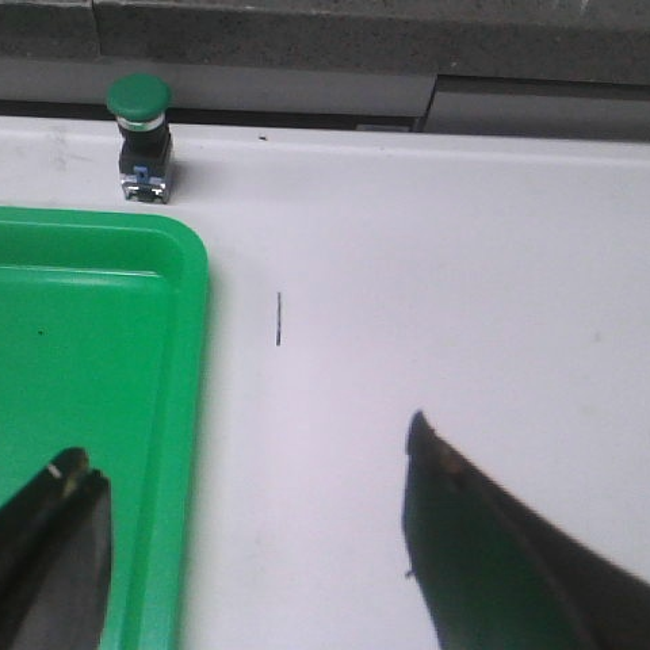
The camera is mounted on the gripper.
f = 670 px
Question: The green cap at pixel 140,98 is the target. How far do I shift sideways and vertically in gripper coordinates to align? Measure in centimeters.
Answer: left: 6.3 cm; up: 4.9 cm

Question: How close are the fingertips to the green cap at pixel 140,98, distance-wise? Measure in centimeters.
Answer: 31.7 cm

